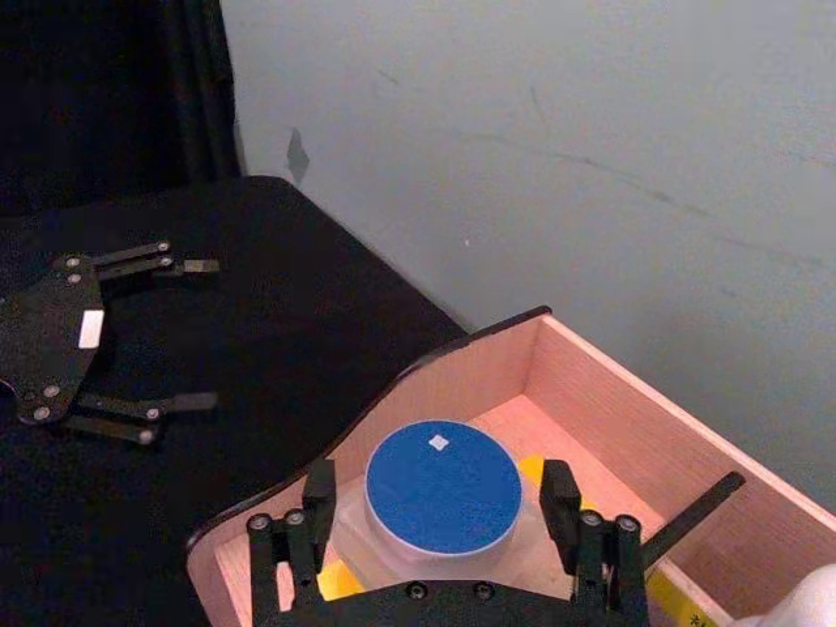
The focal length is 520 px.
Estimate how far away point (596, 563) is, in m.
0.124
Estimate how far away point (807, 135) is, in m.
0.218
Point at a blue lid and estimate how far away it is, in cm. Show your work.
Location: (442, 483)
Endpoints: (366, 487), (520, 487)
Span in pixels = 520 - 366 = 154 px
Real span ≈ 5.1 cm
Depth = focal length × real span / span in pixels = 520 × 5.1 / 154 = 17.2 cm
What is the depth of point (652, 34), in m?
0.258
